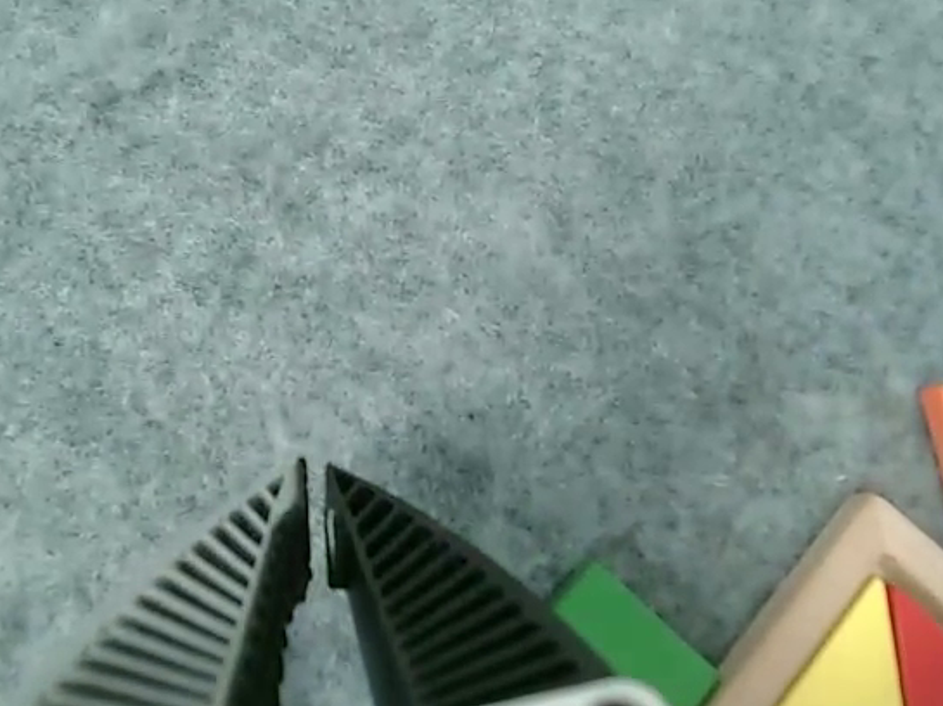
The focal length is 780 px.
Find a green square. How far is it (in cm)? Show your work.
Location: (635, 639)
Opposite edges: (566, 578), (701, 704)
Size in the image = √((701 − 566)² + (704 − 578)²) = 185 px
True size ≈ 3.7 cm
Distance = focal length × true size ÷ size in the image = 780 × 3.7 ÷ 185 = 15.6 cm
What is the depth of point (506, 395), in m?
0.182
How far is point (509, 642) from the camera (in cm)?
8.8
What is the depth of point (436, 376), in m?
0.181
